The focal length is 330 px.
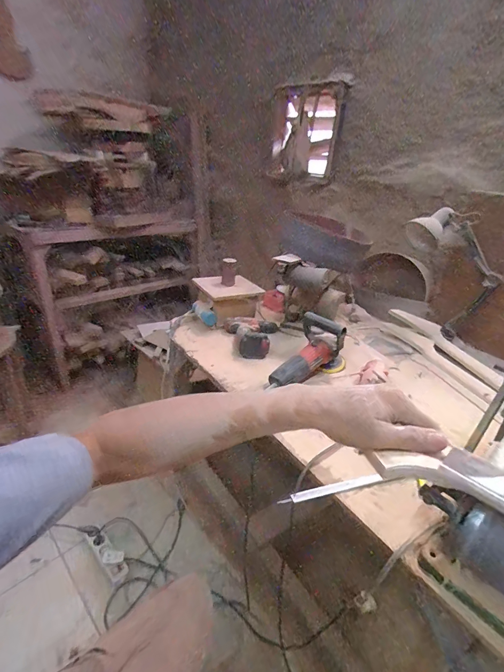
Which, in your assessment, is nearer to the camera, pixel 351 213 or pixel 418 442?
pixel 418 442

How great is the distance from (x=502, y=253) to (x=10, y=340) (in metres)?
1.907

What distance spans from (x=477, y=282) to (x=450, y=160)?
0.486m

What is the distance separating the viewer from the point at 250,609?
102.8 cm

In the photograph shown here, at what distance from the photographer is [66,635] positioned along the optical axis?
3.064 feet

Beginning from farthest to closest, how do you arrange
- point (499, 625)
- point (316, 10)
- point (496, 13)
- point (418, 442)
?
point (316, 10) > point (496, 13) > point (499, 625) > point (418, 442)

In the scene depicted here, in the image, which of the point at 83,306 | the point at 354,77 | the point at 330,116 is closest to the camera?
the point at 354,77

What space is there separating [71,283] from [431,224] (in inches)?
60.63

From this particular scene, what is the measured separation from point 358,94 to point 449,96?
0.326 metres

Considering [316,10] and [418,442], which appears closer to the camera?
[418,442]

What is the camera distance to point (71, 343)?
70.72 inches

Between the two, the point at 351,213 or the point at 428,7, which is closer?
the point at 428,7

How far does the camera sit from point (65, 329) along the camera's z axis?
1753 millimetres

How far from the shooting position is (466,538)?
0.276 metres

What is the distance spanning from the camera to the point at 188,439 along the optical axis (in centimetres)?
35.3

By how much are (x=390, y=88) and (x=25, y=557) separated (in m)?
2.061

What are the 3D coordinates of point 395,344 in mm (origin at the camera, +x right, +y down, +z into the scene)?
(487, 30, 1133)

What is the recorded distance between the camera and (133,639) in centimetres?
52.2

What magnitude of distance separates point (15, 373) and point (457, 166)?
206.8 centimetres

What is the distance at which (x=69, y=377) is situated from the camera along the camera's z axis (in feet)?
5.960

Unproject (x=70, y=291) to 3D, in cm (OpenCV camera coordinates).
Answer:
(-88.9, -21.8, 163.6)

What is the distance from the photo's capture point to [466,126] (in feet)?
3.747

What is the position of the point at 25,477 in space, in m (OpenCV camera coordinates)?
(-0.183, 0.115, 0.270)
